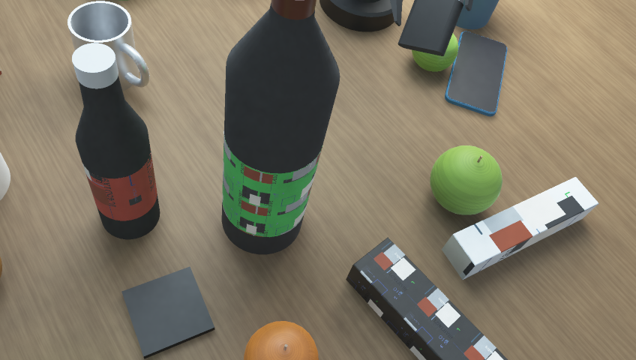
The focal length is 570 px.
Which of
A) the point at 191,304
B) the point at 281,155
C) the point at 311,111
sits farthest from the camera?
the point at 191,304

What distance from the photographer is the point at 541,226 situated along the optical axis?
2.079ft

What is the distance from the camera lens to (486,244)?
60.9 cm

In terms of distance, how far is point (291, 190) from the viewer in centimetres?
50.8

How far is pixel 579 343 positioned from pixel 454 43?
0.400 m

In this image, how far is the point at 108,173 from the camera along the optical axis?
0.489 m

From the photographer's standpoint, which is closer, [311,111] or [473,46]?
[311,111]

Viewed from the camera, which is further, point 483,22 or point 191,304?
point 483,22

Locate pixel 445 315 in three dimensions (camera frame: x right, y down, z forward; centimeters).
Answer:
(12.5, 13.2, 55.6)

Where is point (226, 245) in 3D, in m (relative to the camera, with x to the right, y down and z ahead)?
(-0.097, 0.070, 0.604)

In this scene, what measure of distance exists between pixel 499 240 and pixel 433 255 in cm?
7.3

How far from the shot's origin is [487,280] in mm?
629

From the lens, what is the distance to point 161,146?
66.0 centimetres

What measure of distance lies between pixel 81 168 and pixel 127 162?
17.5 centimetres

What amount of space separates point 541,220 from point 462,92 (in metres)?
0.220

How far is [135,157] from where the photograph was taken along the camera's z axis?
487mm

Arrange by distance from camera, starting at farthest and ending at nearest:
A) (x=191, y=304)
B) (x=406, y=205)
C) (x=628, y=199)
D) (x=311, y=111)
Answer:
(x=628, y=199) > (x=406, y=205) > (x=191, y=304) > (x=311, y=111)

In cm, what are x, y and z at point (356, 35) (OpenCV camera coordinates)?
(5.5, -20.7, 81.6)

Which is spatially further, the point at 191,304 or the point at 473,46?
the point at 473,46

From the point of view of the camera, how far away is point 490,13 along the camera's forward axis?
85.4 centimetres

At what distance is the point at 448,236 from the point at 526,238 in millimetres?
84

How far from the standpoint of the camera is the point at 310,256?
0.612 meters

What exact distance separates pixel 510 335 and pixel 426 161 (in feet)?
0.745
